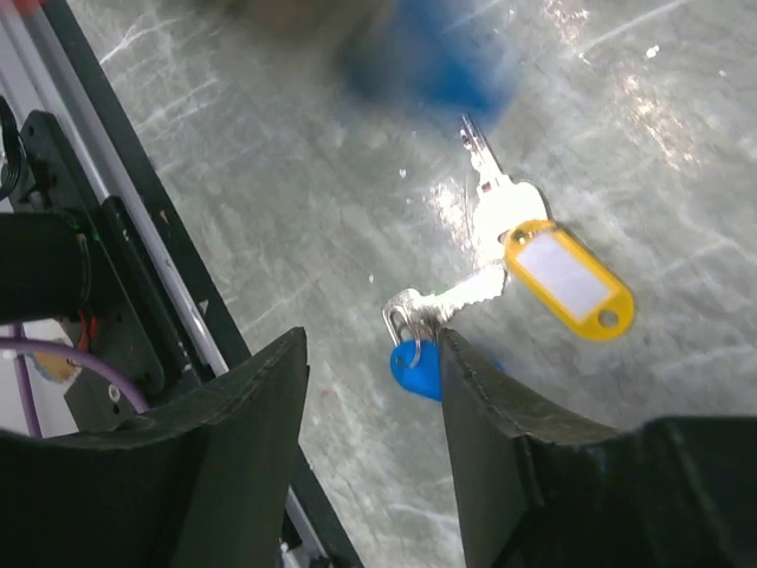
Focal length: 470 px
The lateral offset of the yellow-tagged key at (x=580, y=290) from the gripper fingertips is 0.07 meters to the right.
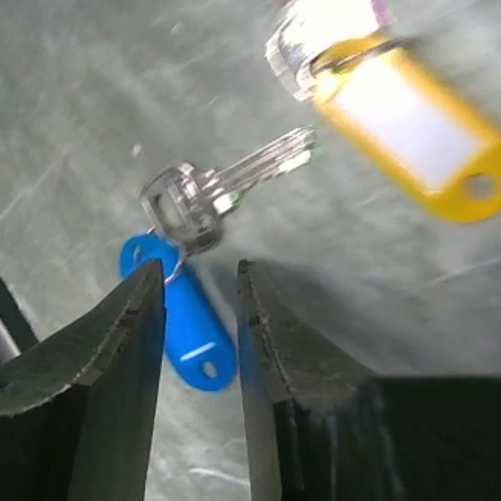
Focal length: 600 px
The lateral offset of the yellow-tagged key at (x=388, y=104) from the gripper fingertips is 0.04 meters to the right.
